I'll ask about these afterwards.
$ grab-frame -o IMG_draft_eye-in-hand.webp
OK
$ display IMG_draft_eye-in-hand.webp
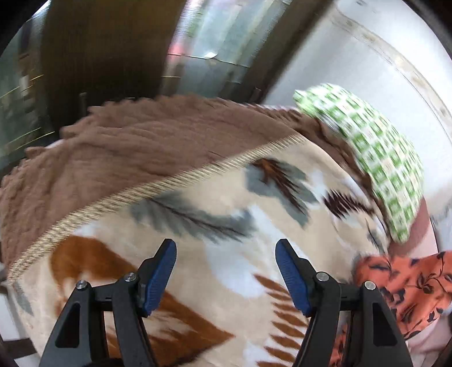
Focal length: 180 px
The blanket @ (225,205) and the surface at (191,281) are 86 mm apart.
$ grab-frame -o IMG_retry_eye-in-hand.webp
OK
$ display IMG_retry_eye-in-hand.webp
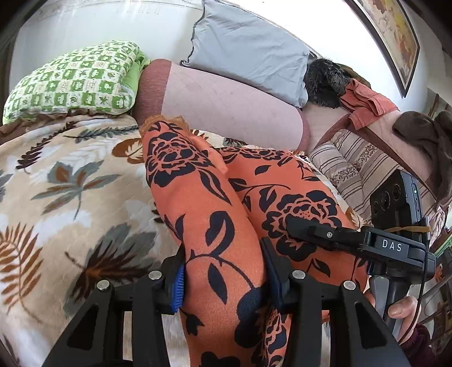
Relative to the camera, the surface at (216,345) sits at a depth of 63 mm.
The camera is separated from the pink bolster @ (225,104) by 579 mm.
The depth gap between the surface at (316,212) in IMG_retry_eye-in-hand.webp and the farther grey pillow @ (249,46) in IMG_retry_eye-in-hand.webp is 418 mm.
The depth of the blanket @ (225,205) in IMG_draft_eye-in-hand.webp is 186 mm.
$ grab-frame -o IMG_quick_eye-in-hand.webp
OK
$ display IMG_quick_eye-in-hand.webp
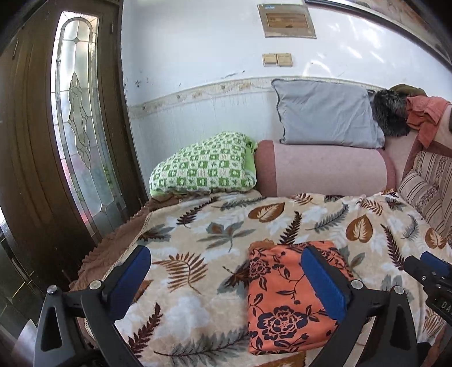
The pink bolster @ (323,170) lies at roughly 720 mm from the camera.
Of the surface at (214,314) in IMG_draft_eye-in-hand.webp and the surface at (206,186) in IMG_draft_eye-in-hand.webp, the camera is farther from the surface at (206,186) in IMG_draft_eye-in-hand.webp.
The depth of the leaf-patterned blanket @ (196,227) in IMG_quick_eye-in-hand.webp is 586 mm.
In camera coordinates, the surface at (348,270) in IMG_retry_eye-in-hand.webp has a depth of 112 mm.
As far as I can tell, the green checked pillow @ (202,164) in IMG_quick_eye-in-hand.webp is 775 mm from the camera.
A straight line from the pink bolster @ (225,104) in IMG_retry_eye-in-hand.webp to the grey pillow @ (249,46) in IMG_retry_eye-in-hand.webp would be 308 mm long.
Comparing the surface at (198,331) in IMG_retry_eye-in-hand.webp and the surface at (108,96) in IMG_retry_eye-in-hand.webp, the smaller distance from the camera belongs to the surface at (198,331) in IMG_retry_eye-in-hand.webp.
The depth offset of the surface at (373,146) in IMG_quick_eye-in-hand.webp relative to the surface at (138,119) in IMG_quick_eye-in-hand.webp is -436 mm.
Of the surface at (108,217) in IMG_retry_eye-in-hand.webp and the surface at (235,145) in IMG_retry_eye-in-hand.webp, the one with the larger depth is the surface at (235,145) in IMG_retry_eye-in-hand.webp.
